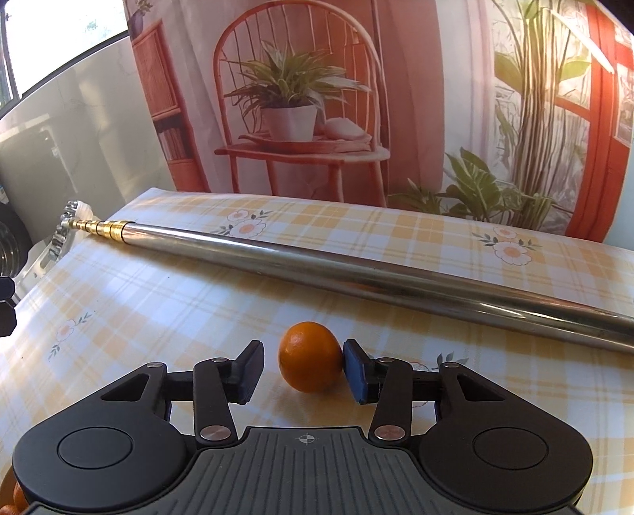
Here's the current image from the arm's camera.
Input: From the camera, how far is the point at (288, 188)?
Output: Approximately 72 cm
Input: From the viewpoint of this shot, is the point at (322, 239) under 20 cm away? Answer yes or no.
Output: No
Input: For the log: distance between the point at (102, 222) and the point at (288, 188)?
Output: Approximately 46 cm
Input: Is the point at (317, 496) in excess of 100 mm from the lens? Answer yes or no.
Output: No
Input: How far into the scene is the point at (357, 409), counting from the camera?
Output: Approximately 15 cm
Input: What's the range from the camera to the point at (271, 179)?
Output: Approximately 73 cm
